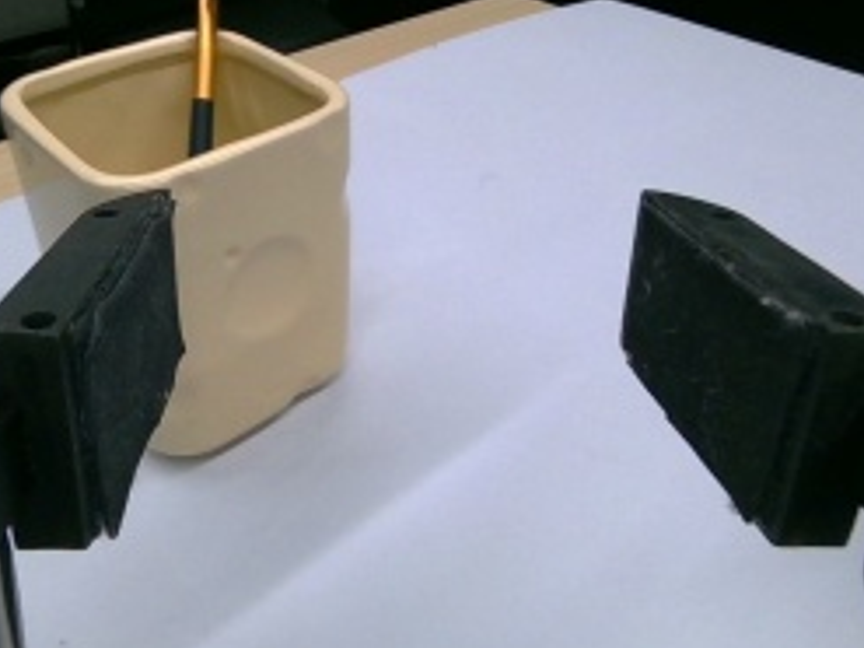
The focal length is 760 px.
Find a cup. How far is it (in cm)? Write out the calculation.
Pixel: (99, 110)
Edge pixels: (154, 40), (266, 423)
Apparent size = sqrt((266 - 154)^2 + (423 - 40)^2) = 399 px
Physical size ≈ 13.1 cm
Distance from the camera = focal length * physical size / apparent size = 760 * 13.1 / 399 = 25.0 cm
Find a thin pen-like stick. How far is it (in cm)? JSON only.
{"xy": [201, 124], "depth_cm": 24.6}
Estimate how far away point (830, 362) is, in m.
0.070
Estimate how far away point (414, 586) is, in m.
0.214
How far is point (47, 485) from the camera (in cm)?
7.5
